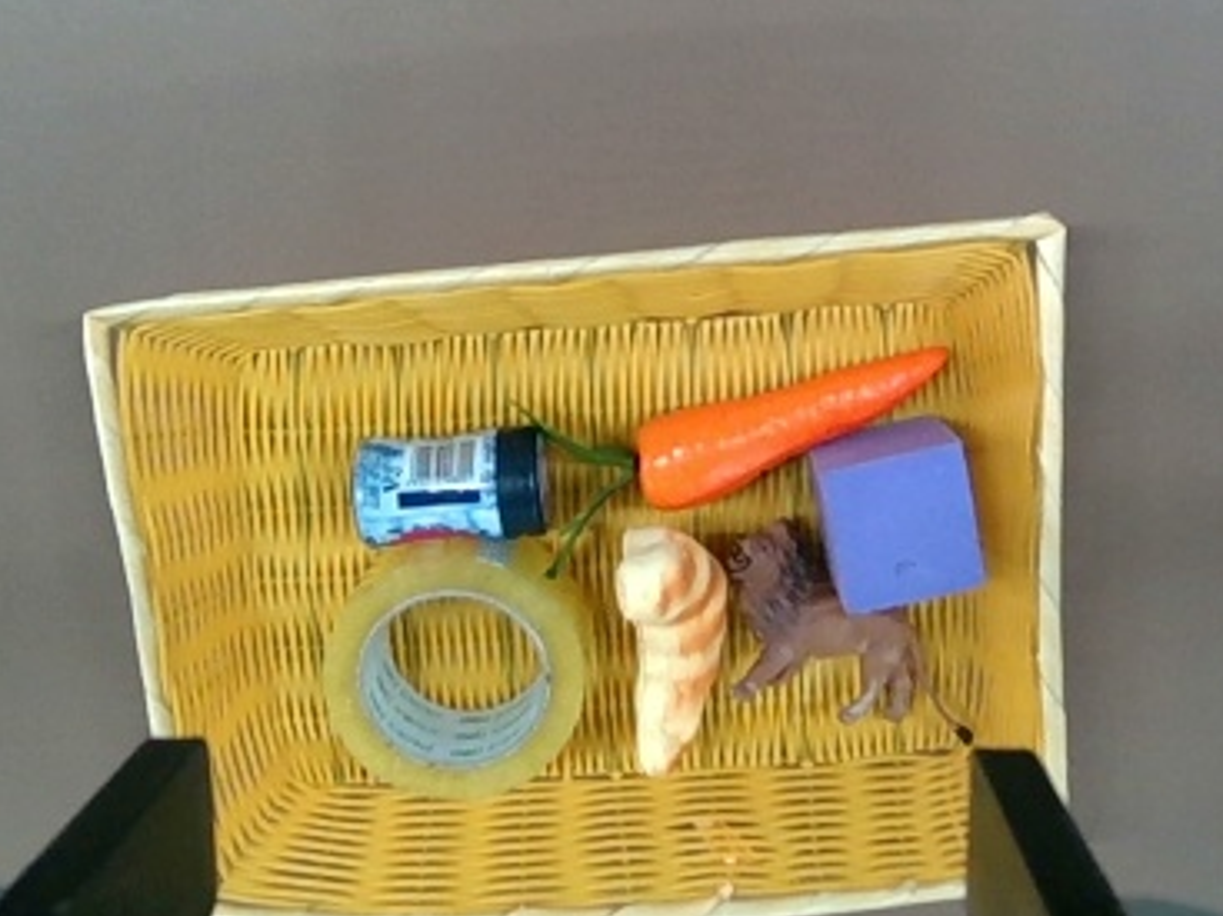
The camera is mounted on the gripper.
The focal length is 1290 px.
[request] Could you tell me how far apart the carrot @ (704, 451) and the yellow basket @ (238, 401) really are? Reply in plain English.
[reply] They're about 8.3in apart.
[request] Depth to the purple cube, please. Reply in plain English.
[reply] Around 20.6in.
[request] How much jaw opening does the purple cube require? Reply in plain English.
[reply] Just about 2.4in.
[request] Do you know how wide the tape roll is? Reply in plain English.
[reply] It's about 4.3in across.
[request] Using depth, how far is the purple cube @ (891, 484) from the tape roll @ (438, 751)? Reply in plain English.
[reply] Close to 9.1in.
